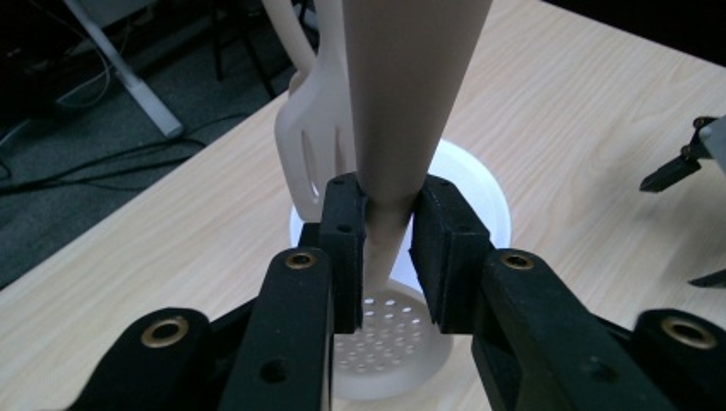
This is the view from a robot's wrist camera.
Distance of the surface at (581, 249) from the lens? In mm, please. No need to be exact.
334 mm.

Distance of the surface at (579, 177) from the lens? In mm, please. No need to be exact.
374 mm.

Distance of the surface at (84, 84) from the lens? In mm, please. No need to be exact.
1584 mm.

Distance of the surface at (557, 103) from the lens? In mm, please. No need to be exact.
430 mm.

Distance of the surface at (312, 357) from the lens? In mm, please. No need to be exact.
53 mm.

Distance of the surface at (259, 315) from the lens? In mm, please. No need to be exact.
60 mm.

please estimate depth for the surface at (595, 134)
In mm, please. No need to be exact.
401 mm.

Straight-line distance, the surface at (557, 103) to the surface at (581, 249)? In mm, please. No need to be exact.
187 mm.

